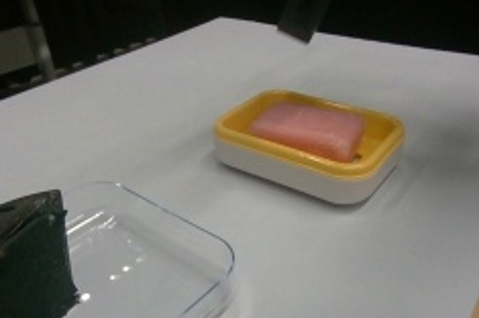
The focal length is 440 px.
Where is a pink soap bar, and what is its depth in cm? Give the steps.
Pixel: (308, 131)
Opposite edges: (258, 115), (359, 140)
Size in pixels = sqrt((359 - 258)^2 + (140 - 115)^2) = 104 px
Real size: about 7.8 cm
Distance from the camera = focal length * real size / size in pixels = 440 * 7.8 / 104 = 33.0 cm
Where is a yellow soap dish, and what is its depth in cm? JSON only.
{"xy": [231, 123], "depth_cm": 35.4}
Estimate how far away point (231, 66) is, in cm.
55.6
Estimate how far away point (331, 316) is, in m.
0.233
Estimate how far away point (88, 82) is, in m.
0.531
